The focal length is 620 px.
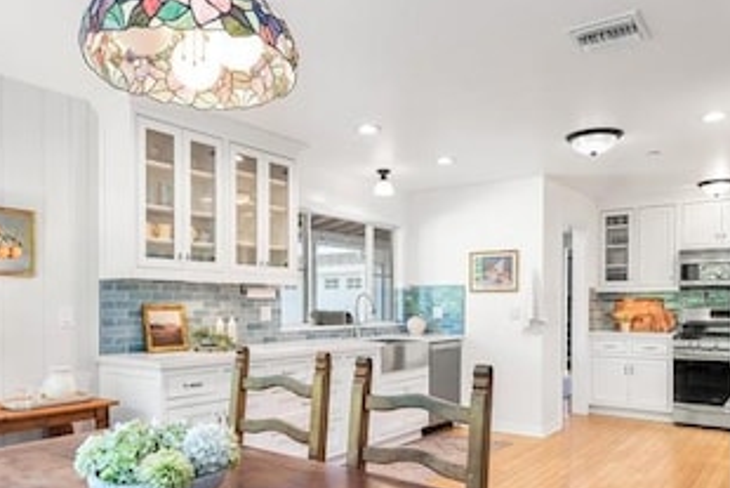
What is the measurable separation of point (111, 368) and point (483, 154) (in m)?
3.17

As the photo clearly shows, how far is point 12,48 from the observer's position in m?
2.99

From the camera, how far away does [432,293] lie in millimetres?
6382

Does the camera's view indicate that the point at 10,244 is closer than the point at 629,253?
Yes

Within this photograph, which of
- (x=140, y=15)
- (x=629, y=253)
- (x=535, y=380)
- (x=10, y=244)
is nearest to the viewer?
(x=140, y=15)

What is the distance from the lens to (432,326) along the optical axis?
20.9ft

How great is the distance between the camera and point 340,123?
14.0 feet

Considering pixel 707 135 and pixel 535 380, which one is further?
pixel 535 380

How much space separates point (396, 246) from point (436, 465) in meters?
5.02

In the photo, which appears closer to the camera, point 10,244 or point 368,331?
point 10,244

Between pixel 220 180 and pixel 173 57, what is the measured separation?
2491mm

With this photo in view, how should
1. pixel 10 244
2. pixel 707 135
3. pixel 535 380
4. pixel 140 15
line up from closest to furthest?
pixel 140 15
pixel 10 244
pixel 707 135
pixel 535 380

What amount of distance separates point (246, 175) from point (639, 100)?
2519 millimetres

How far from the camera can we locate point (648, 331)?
6.48m

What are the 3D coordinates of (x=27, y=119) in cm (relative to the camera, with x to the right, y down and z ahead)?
(-182, -65, 344)

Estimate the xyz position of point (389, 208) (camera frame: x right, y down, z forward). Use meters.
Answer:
(0.25, -0.33, 6.42)

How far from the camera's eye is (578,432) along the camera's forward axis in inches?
222

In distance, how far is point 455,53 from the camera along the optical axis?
3090mm

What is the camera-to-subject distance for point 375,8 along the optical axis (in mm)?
2668

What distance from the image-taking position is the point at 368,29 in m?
2.86

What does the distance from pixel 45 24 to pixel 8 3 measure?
192 millimetres

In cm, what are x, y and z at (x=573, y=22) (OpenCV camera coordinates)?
(89, -92, 277)

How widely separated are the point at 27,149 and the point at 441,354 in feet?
12.3
